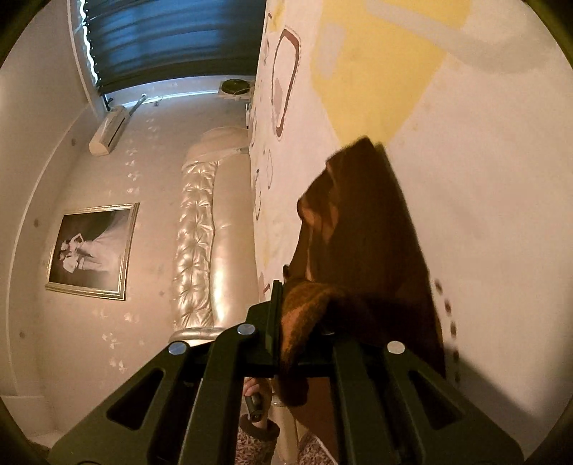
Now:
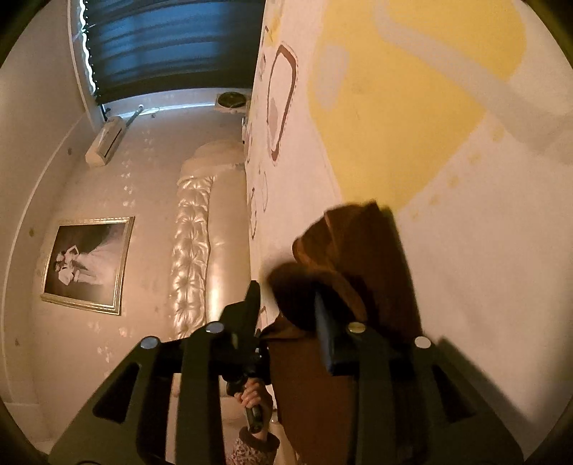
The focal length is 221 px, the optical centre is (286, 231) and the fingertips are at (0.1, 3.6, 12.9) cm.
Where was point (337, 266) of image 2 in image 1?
[338, 205]
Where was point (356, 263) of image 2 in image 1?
[355, 196]
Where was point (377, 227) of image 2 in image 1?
[371, 158]
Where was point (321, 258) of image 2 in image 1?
[324, 205]
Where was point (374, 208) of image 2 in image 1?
[367, 144]
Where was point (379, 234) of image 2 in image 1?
[372, 163]
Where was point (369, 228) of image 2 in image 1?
[364, 159]
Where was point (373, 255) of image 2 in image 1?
[368, 181]
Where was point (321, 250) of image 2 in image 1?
[323, 198]
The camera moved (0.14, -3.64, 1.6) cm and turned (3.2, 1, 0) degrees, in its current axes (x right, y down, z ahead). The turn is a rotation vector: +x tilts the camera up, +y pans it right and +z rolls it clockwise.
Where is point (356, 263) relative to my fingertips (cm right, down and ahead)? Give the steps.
In image 1: (355, 196)
Lens distortion: too large to triangulate
Depth ≈ 11.8 cm
Right of the camera ≈ 3.9 cm
Down from the camera ≈ 1.8 cm
Offset = (right, down, depth) − fingertips = (3.9, 1.8, 11.8) − (0.1, 3.6, 12.9) = (3.8, -1.8, -1.1) cm
If I closed now, would that point be between the fingertips? no
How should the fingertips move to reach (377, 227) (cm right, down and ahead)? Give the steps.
In image 1: (371, 158)
Lens distortion: too large to triangulate
Depth ≈ 11.2 cm
Right of the camera ≈ 4.9 cm
Down from the camera ≈ -0.2 cm
Offset = (right, down, depth) − fingertips = (4.9, -0.2, 11.2) − (0.1, 3.6, 12.9) = (4.8, -3.8, -1.7) cm
If I closed now, would that point be between the fingertips? no
